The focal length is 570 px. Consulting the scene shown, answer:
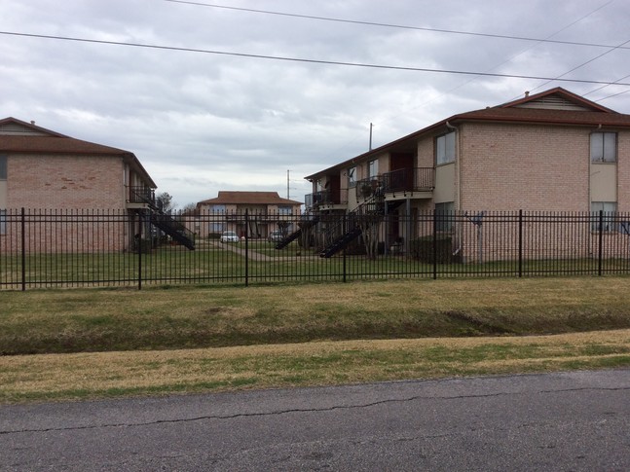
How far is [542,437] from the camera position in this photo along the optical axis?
4.40 meters

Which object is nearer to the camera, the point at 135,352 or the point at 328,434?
the point at 328,434

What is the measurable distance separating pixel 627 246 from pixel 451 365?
19.2 m

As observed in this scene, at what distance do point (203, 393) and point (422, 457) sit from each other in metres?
2.57

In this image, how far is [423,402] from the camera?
5.38 meters

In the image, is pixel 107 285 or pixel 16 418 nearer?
pixel 16 418

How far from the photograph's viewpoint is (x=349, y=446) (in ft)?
14.0

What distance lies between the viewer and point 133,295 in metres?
12.1

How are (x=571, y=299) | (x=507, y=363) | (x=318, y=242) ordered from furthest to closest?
1. (x=318, y=242)
2. (x=571, y=299)
3. (x=507, y=363)

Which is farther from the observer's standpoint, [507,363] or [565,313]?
[565,313]

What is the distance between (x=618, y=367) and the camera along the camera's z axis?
688cm

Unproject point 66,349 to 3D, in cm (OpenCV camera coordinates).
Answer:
(-382, 175, 875)

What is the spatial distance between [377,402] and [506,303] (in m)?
7.25

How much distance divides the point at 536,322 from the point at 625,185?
608 inches

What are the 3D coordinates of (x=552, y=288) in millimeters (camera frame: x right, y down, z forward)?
(5621, 1244, 13453)

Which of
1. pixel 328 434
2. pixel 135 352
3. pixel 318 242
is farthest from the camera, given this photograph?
pixel 318 242

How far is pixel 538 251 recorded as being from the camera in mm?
21687

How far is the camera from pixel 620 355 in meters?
7.51

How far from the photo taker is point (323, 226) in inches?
1324

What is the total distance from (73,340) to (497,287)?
9.33 metres

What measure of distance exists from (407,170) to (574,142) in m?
6.96

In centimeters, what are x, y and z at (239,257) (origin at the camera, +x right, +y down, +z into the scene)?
(-350, 99, 2617)

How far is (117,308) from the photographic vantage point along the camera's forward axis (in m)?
10.7
